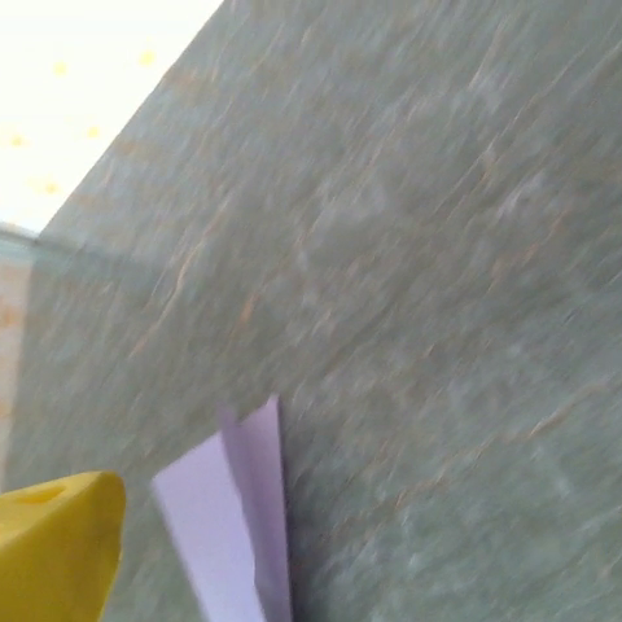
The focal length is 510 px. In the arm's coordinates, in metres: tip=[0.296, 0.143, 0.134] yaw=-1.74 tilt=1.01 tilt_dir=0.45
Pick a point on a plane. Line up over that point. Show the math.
Plane: at (226, 525)
Spot straight below the gripper: (614, 482)
Offset right in the picture ≈ -0.226 m
Offset up in the picture ≈ -0.027 m
Picture right, in the arm's axes = (cos(yaw), sin(yaw)) = (cos(-1.74), sin(-1.74)) = (-0.168, -0.986)
Picture up, in the arm's axes = (-sin(yaw), cos(yaw)) = (0.986, -0.168)
Move = offset right × picture right + offset up × picture up = -0.226 × (-0.168, -0.986) + (-0.027) × (0.986, -0.168) = (0.011, 0.227) m
Goal = tip + move = (0.296, 0.143) + (0.011, 0.227) = (0.307, 0.370) m
Distance to move = √(0.011² + 0.227²) = 0.227 m
Lined up to begin with (within 0.02 m)? 0.227 ≥ 0.02, so no
